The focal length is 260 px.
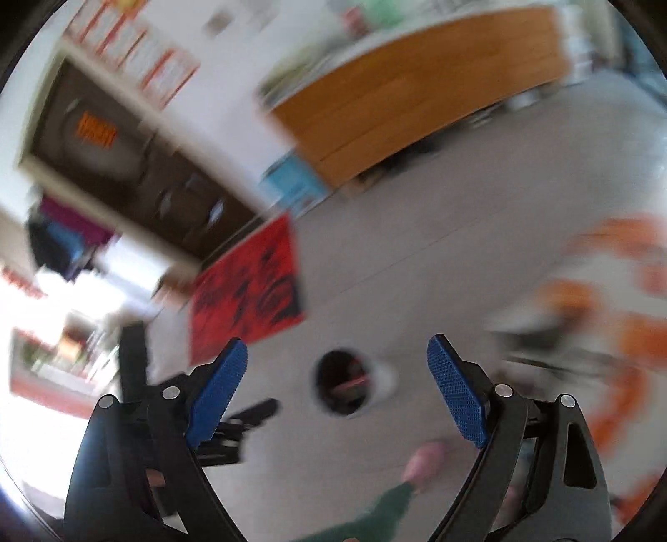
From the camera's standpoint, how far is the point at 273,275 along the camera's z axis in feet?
4.77

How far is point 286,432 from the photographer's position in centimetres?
99.8

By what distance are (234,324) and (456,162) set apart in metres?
1.56

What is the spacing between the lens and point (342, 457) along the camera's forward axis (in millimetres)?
833

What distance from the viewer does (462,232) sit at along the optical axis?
3.221ft

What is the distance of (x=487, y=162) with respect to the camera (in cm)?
103.1

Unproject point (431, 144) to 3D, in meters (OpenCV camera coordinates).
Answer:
(0.516, -0.697, 1.204)

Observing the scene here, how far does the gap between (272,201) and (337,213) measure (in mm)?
479

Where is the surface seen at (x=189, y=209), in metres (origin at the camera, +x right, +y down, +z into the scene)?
(-1.075, -0.461, 1.606)

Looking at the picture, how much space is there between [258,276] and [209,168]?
2.388 feet

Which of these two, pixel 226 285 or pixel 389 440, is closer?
pixel 389 440

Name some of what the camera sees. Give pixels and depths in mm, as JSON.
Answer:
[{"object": "red mat", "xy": [246, 296], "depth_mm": 1512}, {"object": "round trash bin", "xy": [350, 383], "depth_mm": 794}, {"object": "wooden cabinet", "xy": [417, 84], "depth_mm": 850}]

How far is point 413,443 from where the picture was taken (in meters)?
0.74

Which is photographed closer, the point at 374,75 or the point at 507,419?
the point at 507,419

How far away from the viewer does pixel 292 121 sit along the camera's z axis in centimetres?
90.3

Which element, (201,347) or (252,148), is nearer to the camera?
(252,148)

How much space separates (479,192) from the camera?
1.00 m

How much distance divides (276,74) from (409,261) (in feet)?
3.26
